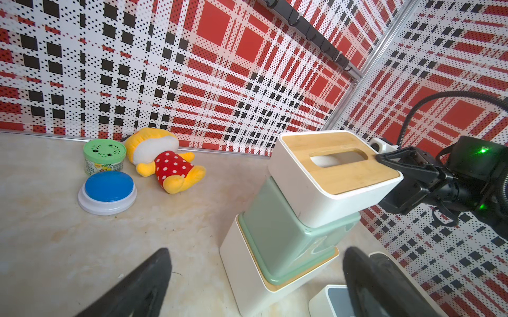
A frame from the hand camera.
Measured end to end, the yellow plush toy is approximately 0.17 metres.
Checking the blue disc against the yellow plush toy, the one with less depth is the blue disc.
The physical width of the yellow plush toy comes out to 0.11 metres.
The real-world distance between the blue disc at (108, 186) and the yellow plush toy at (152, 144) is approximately 0.12 metres.
